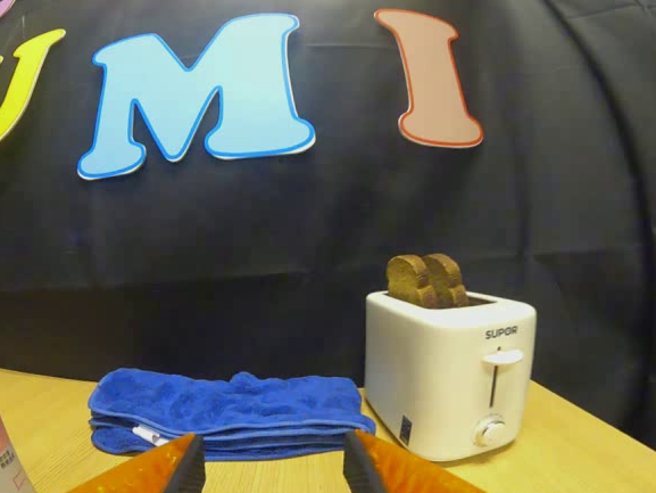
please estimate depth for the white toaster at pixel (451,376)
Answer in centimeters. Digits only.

27.0

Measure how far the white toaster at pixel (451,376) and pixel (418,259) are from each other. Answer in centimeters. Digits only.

15.0

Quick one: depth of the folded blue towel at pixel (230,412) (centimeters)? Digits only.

33.5

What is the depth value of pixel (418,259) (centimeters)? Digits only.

37.9

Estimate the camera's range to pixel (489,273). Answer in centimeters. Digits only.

53.5

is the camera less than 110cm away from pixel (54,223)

yes

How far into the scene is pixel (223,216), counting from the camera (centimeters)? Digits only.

47.5

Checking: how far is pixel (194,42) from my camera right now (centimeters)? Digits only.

49.0

